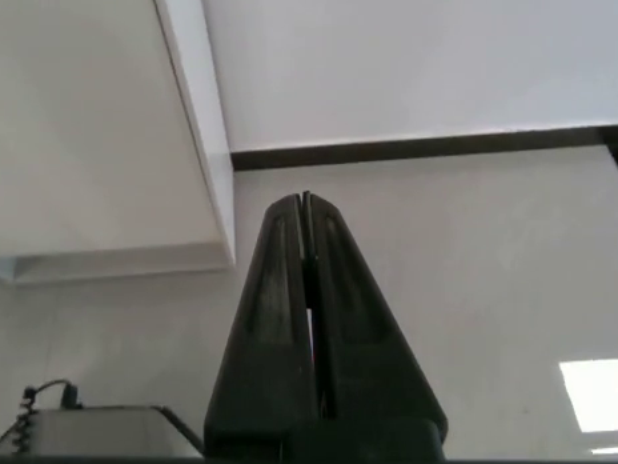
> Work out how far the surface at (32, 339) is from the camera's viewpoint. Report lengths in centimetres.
It's roughly 93.4 cm from the lens.
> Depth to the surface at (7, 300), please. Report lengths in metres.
About 0.954 m from the camera.
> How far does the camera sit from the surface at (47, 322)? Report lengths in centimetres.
Somewhere near 95.0 cm.
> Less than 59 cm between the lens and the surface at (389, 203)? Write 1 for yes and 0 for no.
0
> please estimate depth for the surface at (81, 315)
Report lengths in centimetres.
96.2 cm or so.
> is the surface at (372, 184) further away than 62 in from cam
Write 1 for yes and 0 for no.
0
